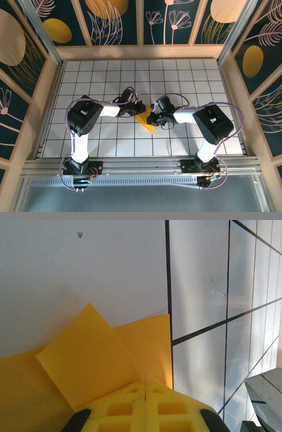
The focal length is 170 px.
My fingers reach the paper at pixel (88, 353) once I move 2.2 cm to the left, 3.2 cm up and 1.1 cm back.
